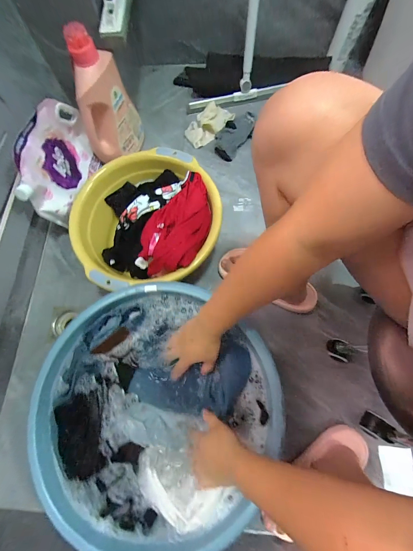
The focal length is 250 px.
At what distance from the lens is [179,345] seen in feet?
1.611

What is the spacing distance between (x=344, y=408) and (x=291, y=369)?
0.139 metres

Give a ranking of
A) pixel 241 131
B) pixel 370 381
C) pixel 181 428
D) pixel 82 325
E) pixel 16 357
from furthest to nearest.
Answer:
pixel 241 131 → pixel 16 357 → pixel 370 381 → pixel 82 325 → pixel 181 428

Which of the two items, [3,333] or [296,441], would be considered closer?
[296,441]

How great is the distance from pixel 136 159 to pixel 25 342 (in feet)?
1.950

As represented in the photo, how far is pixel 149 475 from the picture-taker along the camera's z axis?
45.3 centimetres

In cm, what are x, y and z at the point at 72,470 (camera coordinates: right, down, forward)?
(-24.6, 35.8, 45.8)

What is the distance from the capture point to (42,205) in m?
0.653

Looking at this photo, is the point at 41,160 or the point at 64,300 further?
the point at 64,300

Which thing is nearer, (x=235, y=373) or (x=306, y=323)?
(x=235, y=373)

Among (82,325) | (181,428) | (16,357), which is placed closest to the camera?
(181,428)

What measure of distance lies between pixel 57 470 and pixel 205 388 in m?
0.305

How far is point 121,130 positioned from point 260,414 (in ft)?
2.779

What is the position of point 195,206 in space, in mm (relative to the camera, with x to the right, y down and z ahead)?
(-24, -159, 574)

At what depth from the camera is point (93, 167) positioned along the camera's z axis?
0.794m

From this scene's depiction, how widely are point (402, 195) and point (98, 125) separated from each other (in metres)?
0.769

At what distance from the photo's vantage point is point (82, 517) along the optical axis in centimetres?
42.7

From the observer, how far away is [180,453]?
46.4cm

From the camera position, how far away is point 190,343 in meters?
0.464

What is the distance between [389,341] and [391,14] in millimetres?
917

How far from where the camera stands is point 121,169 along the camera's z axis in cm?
68.6

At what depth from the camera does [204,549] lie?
15.24 inches

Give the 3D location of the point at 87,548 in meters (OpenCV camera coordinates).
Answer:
(-0.188, 0.431, 0.394)
